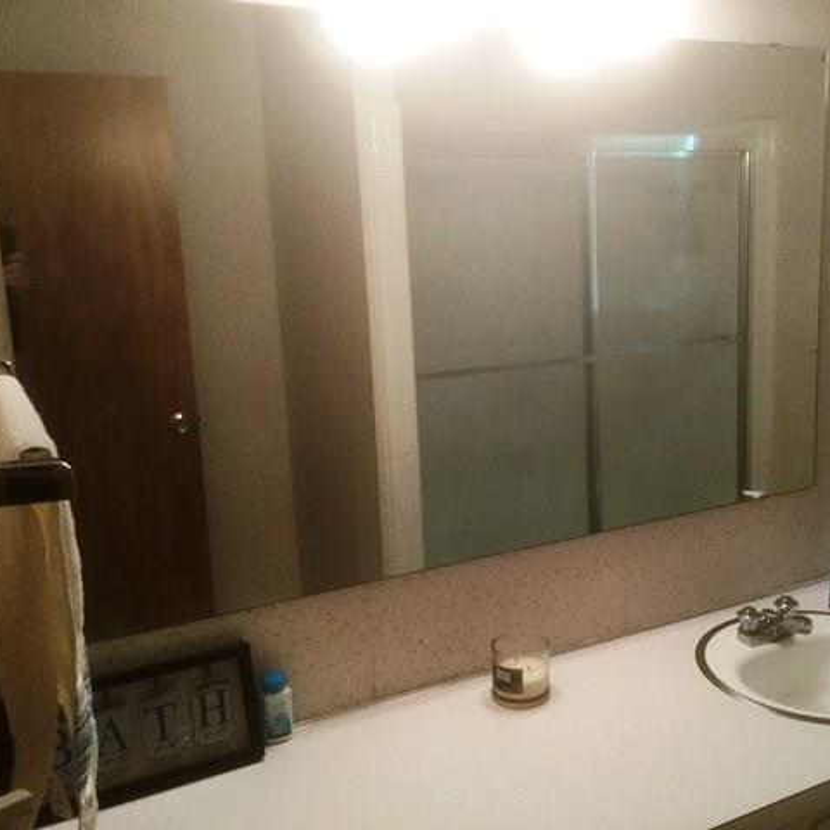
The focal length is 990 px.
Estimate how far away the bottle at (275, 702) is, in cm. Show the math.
Endpoints: (274, 669), (279, 743)
True span ≈ 11.8 cm
Span in pixels = sqrt((279 - 274)^2 + (743 - 669)^2) = 74 px
Distance from the camera = focal length * true span / span in pixels = 990 * 11.8 / 74 = 157.9 cm
